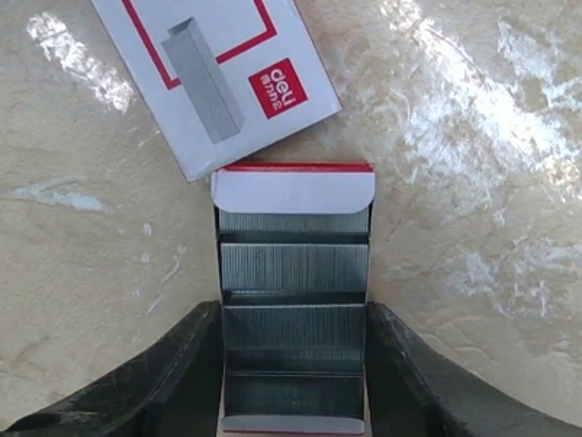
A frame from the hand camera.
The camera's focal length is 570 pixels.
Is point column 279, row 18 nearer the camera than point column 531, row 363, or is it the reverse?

point column 279, row 18

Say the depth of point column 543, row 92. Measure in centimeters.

roughly 13.4 cm

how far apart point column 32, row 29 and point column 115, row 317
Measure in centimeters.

roughly 7.4 cm

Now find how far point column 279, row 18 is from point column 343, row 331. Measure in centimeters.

roughly 7.4 cm

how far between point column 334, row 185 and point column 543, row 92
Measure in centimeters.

roughly 5.4 cm

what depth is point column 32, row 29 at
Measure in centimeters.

roughly 13.6 cm

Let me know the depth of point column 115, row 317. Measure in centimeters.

roughly 15.4 cm

